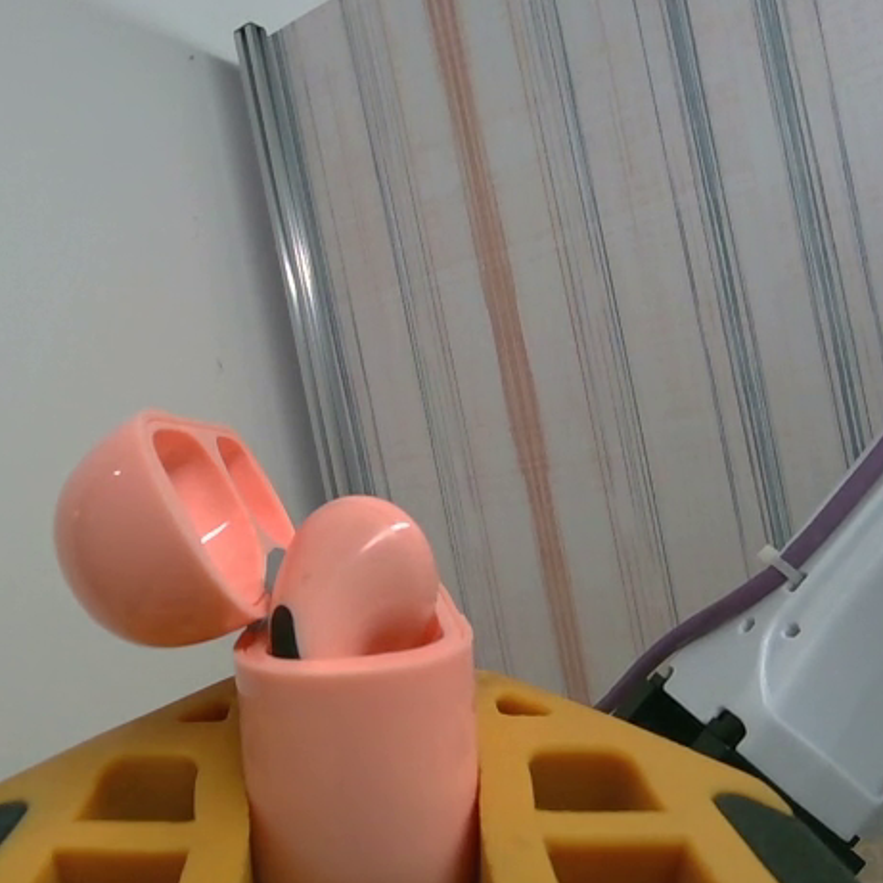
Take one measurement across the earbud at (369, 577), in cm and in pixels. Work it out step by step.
Actual size ≈ 1.5 cm
Opposite edges: (278, 577), (437, 577)
Size in pixels = 437 - 278 = 159 px
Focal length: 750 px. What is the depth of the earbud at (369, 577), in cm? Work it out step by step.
Distance from the camera = focal length * actual size / size in pixels = 750 * 1.5 / 159 = 7.1 cm
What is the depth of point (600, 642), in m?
0.80
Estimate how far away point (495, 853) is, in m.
0.06
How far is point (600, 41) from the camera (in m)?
0.74
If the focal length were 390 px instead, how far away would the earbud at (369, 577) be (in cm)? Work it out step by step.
Distance from the camera = focal length * actual size / size in pixels = 390 * 1.5 / 159 = 3.7 cm
